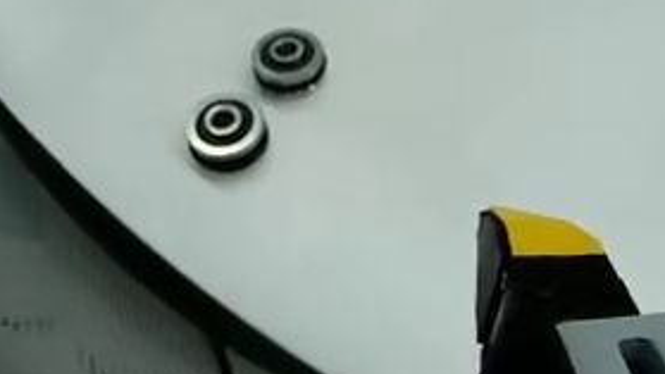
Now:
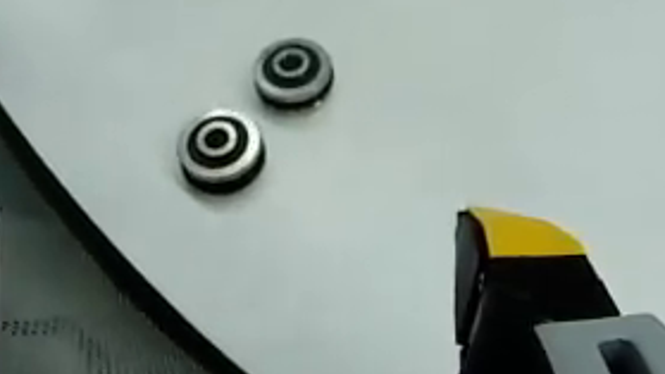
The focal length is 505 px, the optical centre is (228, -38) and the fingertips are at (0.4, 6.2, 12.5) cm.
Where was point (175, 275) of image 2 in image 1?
[189, 249]
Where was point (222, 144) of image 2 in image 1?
[228, 124]
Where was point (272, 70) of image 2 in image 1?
[269, 56]
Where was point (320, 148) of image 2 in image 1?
[320, 128]
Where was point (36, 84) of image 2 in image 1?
[36, 82]
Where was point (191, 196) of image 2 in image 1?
[199, 174]
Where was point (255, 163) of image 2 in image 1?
[259, 142]
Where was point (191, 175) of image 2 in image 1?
[199, 153]
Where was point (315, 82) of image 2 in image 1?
[310, 66]
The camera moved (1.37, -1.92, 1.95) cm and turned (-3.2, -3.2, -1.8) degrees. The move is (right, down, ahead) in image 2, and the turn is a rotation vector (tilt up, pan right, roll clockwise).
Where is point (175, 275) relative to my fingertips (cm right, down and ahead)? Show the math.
Match in image 1: (189, 249)
Lens distortion: too large to triangulate
Depth by eye ≈ 19.8 cm
Right of the camera ≈ -2.4 cm
Down from the camera ≈ 14.3 cm
From the fingertips = (right, down, depth) - fingertips = (-2.4, 14.3, 19.8) - (0.4, 6.2, 12.5) = (-2.8, 8.1, 7.3) cm
Between the fingers? no
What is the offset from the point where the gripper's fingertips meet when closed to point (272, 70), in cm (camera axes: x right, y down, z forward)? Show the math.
Match in image 1: (269, 56)
Lens distortion: small
With the camera's turn undone = (269, 56) rotated by (3.2, 3.2, 1.8) degrees = (295, 29)
Parallax in y = 29 - 70 = -41 px
Pixels from centre = 29 - (-38) = 67 px
Depth = (focal length × move down - pixels from centre × move ahead) / parallax = (505 × (-1.92) - 67 × 1.95) / (-41) = (-969.6 - 130.65) / (-41) = -1100.25 / (-41) = 26.8 cm
Right of the camera = (x - centre x) × depth / focal length = (272 - 228) × 26.8 / 505 = 2.3 cm
Down from the camera = (y - centre y) × depth / focal length = (70 - (-38)) × 26.8 / 505 = 5.7 cm
From the fingertips = (right, down, depth) - fingertips = (2.3, 5.7, 26.8) - (0.4, 6.2, 12.5) = (1.9, -0.5, 14.3) cm
Between the fingers? no
